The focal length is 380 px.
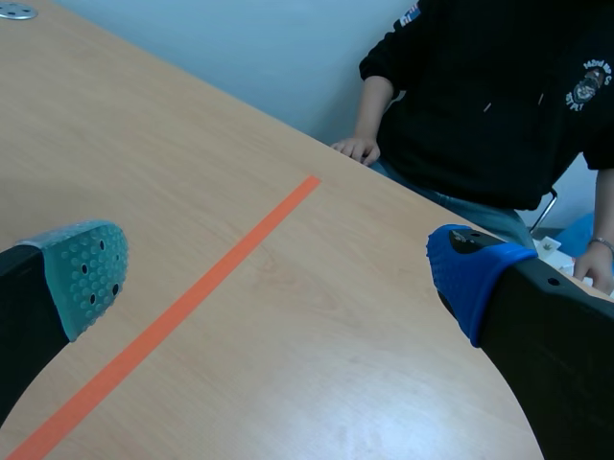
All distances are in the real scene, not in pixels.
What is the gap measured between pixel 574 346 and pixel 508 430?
1.287ft

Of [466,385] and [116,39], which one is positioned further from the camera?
[116,39]

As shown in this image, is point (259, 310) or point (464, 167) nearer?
point (259, 310)

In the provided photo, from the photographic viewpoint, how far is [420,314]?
45.0 cm

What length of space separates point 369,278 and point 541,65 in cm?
52.2

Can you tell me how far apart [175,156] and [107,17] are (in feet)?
1.91

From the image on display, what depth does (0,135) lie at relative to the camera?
478mm

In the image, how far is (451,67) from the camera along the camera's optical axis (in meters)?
0.74

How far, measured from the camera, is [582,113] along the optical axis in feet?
2.23

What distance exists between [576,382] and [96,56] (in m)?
0.82

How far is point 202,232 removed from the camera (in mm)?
451

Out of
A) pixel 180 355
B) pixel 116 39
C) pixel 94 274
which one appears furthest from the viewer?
pixel 116 39

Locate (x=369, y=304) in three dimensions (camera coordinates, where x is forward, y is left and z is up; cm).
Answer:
(44.1, -6.6, -9.0)

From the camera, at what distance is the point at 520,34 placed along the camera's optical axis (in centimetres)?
65.4

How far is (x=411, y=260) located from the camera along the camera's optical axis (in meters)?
0.51

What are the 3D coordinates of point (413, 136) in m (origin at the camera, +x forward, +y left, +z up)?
(0.821, -0.218, 0.200)

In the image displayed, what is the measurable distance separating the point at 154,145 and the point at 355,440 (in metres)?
0.46

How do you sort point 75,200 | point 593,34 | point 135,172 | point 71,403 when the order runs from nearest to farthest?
point 71,403, point 75,200, point 135,172, point 593,34

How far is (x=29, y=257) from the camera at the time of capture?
7.9 cm

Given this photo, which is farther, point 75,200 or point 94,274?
point 75,200

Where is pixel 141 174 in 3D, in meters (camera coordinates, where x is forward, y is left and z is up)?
(0.491, 0.226, 0.070)

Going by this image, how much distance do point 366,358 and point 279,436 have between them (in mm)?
119

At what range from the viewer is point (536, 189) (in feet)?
2.57
